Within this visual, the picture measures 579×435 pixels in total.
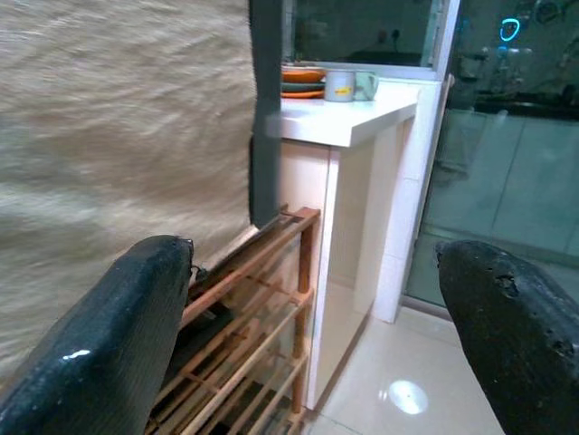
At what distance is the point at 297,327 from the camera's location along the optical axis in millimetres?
805

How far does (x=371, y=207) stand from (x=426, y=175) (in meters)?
0.300

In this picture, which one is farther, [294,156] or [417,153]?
[417,153]

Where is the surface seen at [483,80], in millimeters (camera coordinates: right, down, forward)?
(593, -403, 1101)

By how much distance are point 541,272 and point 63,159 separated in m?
0.290

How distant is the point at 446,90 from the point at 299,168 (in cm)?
61.1

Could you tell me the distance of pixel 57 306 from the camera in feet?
0.917

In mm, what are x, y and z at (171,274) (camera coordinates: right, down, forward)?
(-26, 14, 83)

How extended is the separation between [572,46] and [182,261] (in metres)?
1.313

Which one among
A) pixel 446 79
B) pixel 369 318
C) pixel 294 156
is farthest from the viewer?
pixel 369 318

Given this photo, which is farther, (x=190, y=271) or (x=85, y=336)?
(x=190, y=271)

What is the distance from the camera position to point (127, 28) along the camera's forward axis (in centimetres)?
28.2

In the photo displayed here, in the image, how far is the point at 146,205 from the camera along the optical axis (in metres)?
0.334

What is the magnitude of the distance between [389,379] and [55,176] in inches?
42.38

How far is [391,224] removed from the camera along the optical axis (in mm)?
1163

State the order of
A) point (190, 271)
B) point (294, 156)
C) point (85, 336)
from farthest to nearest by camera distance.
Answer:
point (294, 156) > point (190, 271) > point (85, 336)

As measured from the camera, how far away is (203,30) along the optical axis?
35.0cm

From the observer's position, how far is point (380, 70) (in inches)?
42.34

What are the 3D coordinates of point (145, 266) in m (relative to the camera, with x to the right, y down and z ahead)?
(-0.029, 0.011, 0.074)

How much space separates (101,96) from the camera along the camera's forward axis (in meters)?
0.275

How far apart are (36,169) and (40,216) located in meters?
0.033

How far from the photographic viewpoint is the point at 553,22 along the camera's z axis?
3.386ft

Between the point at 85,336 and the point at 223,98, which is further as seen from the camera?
the point at 223,98
